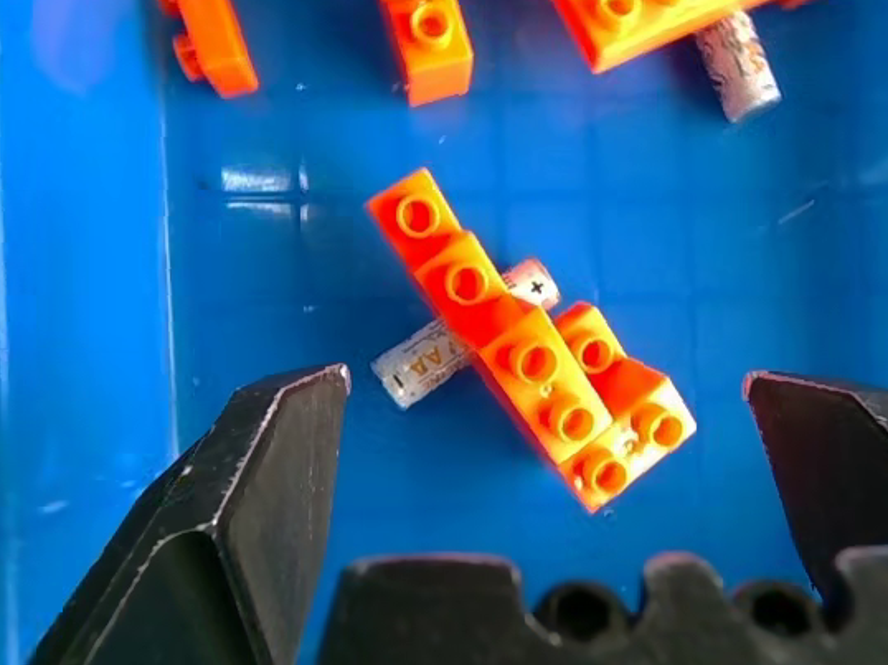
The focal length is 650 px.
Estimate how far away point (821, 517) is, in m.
0.084
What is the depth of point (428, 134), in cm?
16.8
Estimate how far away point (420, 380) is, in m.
0.158
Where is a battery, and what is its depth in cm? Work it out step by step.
Position in the image: (733, 53)
Edge pixels: (720, 22), (756, 112)
Size in pixels = √((756 - 720)² + (112 - 22)²) = 97 px
Physical size ≈ 2.5 cm
Depth = focal length · physical size / size in pixels = 650 · 2.5 / 97 = 16.8 cm
